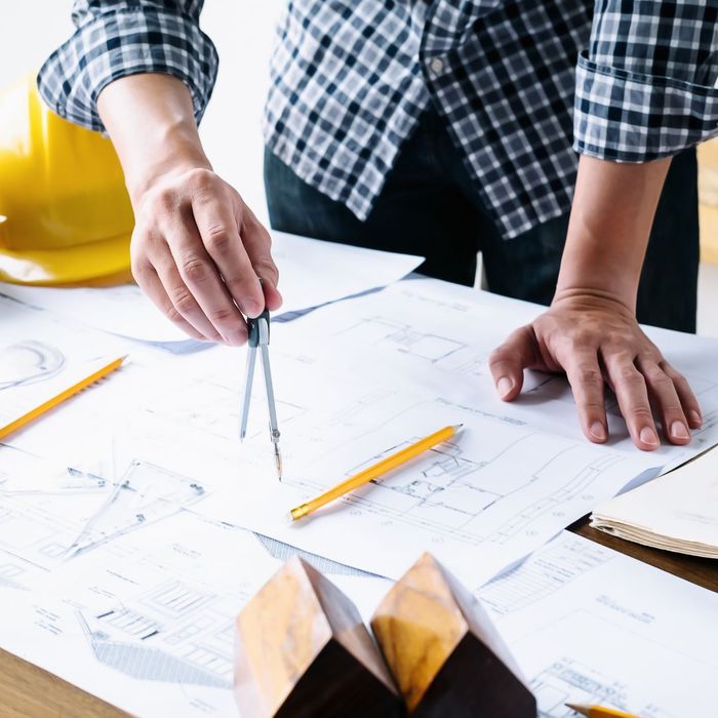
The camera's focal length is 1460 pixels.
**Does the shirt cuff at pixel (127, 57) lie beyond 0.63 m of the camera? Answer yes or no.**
yes

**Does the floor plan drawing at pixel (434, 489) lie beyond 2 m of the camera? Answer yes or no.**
no

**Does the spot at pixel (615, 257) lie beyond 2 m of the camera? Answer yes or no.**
no

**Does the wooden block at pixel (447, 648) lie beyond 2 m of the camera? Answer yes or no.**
no

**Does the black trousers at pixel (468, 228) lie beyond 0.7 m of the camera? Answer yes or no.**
yes

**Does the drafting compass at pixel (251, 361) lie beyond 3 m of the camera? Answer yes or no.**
no

